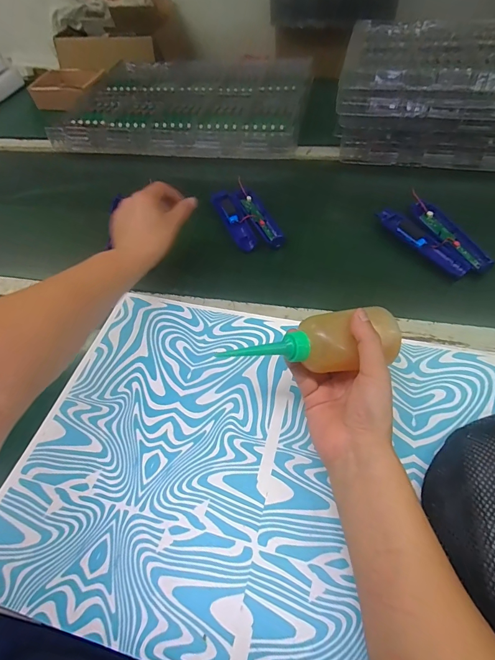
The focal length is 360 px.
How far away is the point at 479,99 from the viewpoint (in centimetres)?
59.7

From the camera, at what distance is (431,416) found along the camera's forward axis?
397 millimetres

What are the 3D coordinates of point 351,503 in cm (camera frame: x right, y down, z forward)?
(8.5, 14.3, 29.6)

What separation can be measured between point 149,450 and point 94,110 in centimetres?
84.4

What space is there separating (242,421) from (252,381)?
0.170 feet

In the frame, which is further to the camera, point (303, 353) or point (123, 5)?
point (123, 5)

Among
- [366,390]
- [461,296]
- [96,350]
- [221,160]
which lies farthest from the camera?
[461,296]

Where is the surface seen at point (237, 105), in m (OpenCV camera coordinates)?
(-0.024, -0.536, 0.859)

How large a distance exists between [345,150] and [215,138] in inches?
10.34

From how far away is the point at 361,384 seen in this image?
323 mm

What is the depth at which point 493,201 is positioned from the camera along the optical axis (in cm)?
93.2

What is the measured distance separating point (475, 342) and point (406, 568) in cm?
30.5

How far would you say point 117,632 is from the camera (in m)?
0.31

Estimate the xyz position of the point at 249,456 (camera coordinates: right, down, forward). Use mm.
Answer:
(2, 136, 387)

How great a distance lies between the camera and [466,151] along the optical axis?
2.164 feet

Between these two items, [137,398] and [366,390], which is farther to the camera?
[137,398]

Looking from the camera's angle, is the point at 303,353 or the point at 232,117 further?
the point at 232,117

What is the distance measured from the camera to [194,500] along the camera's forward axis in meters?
0.36

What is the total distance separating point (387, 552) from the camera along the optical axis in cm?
26.5

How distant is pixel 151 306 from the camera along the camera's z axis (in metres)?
0.52

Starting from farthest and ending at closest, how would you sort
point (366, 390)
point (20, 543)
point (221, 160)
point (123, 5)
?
point (123, 5) > point (221, 160) > point (20, 543) > point (366, 390)

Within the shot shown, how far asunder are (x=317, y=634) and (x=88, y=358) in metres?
0.39

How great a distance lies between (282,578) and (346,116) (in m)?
0.73
